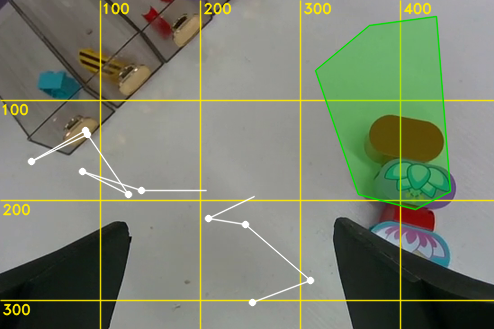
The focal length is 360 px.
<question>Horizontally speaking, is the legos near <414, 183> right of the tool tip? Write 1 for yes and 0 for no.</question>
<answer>1</answer>
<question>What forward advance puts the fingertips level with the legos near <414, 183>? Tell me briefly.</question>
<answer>Looks like 11.1 centimeters.</answer>
